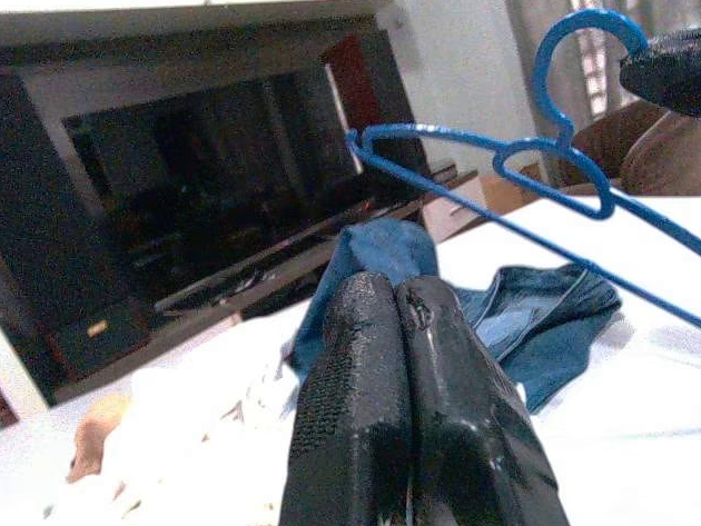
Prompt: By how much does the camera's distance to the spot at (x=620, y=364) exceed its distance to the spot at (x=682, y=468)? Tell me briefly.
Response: Looks like 9.2 cm.

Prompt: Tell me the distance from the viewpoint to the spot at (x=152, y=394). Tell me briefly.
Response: 42.0 cm or so.

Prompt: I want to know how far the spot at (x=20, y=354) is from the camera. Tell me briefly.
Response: 111.2 cm from the camera.

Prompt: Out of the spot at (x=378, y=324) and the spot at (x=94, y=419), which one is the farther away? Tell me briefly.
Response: Looks like the spot at (x=94, y=419).

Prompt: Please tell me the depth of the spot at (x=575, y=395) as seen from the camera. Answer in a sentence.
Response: It's 30.0 cm away.

